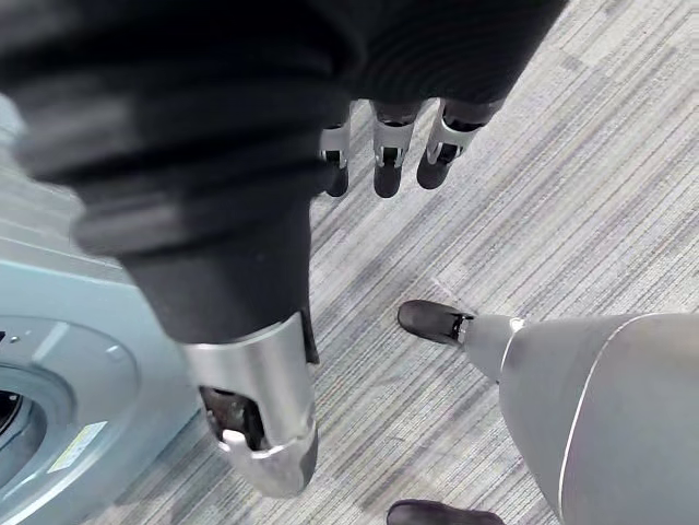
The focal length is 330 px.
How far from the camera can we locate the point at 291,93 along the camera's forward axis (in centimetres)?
4.7

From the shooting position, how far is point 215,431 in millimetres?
72

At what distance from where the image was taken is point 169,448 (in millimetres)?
680

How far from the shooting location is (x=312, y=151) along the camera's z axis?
0.180ft

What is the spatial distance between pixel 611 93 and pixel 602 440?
69.4 centimetres

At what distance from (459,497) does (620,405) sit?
0.492 m

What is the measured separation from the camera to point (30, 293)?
25.9cm

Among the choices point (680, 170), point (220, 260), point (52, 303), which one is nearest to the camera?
point (220, 260)

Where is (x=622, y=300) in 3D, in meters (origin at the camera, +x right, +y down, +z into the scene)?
(0.455, 0.041, 0.535)

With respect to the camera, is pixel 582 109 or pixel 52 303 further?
pixel 582 109

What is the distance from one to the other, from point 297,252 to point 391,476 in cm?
62.8

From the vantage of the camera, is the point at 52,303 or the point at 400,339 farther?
the point at 400,339

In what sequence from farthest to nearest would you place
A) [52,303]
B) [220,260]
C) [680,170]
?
[680,170], [52,303], [220,260]

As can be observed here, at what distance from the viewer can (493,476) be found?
0.536m

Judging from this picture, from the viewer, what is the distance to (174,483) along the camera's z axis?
0.662m

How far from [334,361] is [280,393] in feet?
1.918

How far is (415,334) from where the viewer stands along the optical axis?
1.981 feet

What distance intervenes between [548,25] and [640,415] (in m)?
0.169

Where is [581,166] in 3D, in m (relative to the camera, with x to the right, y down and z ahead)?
(0.424, -0.192, 0.583)

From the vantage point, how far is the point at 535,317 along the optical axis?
55.9 centimetres

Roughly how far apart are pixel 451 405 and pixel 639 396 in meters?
0.453

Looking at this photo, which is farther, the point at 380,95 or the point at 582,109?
the point at 582,109

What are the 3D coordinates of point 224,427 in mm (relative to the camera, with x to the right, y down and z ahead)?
(-25, 32, 69)
